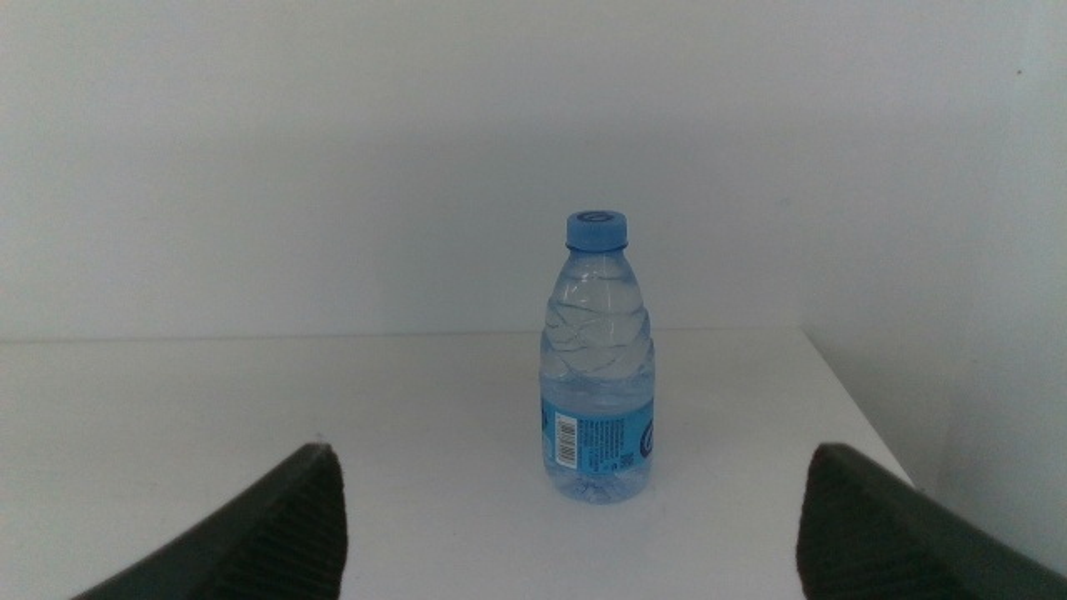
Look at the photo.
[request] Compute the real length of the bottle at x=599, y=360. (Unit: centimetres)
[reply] 16.2
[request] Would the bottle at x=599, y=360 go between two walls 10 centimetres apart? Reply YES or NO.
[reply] YES
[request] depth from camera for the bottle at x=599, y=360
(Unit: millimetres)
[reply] 395
